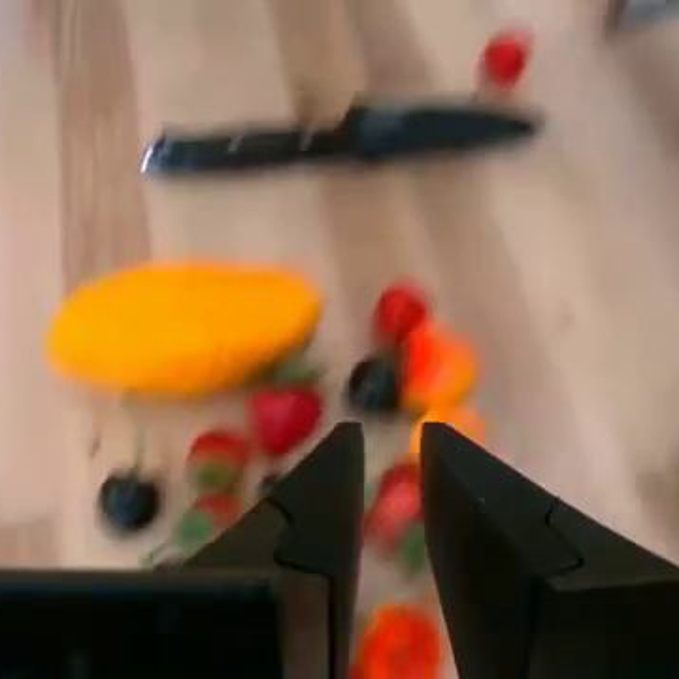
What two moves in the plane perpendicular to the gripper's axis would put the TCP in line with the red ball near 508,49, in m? Right 0.079 meters and up 0.086 meters.
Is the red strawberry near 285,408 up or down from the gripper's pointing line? Down.
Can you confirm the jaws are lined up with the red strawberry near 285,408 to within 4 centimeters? No.
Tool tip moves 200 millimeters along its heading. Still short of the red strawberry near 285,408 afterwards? No.
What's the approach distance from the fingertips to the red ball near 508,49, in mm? 257 millimeters.
